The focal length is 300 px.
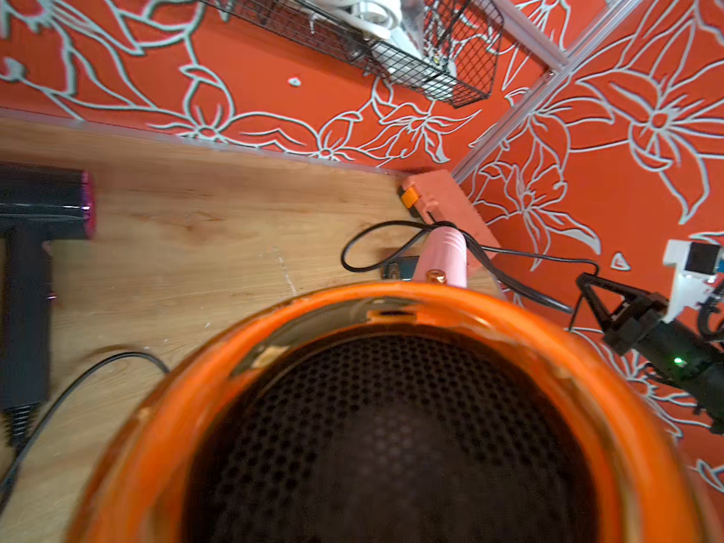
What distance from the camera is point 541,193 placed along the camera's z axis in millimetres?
757

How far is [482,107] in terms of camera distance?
2.413ft

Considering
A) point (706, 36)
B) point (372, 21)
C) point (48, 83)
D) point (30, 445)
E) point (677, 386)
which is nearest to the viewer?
point (372, 21)

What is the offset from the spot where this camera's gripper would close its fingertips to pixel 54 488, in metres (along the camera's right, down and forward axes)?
(-0.277, 0.130, 0.206)

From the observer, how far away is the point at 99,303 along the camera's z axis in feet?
1.24

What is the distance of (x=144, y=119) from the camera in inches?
19.74

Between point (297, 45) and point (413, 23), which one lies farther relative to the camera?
point (297, 45)

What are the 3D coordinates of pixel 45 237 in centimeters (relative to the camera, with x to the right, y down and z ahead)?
(-31.6, -3.3, 34.1)

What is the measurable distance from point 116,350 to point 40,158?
0.25 meters

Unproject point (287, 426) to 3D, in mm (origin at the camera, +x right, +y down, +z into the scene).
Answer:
(-15, 30, 66)

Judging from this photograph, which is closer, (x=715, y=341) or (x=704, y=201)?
(x=715, y=341)

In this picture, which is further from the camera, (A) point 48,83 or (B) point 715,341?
(A) point 48,83

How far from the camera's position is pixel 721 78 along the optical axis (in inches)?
18.87

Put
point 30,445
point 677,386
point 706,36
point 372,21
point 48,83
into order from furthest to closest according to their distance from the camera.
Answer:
1. point 706,36
2. point 48,83
3. point 677,386
4. point 30,445
5. point 372,21

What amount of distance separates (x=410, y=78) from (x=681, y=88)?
581mm

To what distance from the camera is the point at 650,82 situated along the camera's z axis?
0.56 m

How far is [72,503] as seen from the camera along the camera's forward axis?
302mm

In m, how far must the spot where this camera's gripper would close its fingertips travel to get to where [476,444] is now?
0.04

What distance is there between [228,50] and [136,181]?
0.720 feet

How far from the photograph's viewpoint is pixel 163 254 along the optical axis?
0.43m

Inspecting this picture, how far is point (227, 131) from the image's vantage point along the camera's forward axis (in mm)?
568

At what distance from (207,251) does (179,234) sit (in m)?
0.04

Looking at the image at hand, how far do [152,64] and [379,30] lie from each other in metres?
0.35

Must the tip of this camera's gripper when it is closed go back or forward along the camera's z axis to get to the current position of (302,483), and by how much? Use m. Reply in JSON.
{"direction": "back", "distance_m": 0.037}

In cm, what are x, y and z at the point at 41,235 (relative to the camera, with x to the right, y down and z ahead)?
(-31.4, -3.4, 33.6)

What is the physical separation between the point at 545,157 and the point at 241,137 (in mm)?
721

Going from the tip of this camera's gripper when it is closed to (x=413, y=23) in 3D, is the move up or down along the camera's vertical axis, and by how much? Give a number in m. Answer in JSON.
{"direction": "up", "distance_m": 0.346}
